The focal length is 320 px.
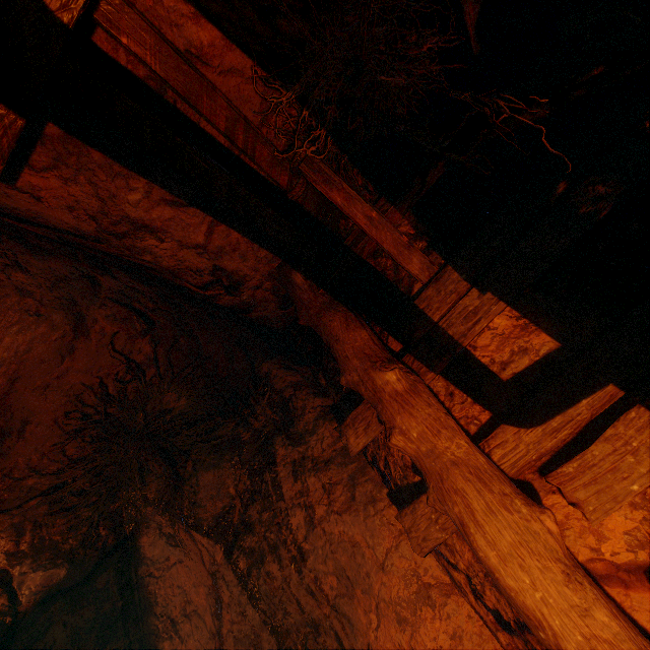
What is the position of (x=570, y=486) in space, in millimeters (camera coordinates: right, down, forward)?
(1206, 796, 1598)

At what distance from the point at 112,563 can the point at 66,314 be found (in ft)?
8.75

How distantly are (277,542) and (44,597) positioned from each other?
2228mm

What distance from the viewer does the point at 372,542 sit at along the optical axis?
2307 millimetres

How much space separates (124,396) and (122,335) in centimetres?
55

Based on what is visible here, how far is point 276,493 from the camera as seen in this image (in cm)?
295

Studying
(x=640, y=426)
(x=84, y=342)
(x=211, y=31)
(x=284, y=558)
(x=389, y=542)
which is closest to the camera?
(x=640, y=426)

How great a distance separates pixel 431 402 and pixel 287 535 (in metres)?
1.83

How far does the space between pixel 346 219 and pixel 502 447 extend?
1.96 metres

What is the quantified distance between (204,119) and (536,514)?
2.66 m

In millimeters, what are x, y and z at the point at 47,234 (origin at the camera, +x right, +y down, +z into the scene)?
(-2033, -665, 2379)

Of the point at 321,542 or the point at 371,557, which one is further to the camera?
the point at 321,542

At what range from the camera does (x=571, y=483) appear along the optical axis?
160 cm

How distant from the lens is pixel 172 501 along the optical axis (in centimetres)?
252

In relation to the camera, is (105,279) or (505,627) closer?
(505,627)

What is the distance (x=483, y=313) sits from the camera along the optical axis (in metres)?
2.08

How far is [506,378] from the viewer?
6.76 feet

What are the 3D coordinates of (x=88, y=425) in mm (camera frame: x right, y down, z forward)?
(-1835, 777, 2525)

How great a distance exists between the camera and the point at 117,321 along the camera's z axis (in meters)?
2.66

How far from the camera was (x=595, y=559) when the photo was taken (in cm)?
152

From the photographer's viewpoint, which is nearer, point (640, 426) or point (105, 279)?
point (640, 426)

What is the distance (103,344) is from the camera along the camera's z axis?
2.59m

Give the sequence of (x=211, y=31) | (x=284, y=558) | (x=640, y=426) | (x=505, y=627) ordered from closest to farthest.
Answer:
1. (x=640, y=426)
2. (x=505, y=627)
3. (x=211, y=31)
4. (x=284, y=558)
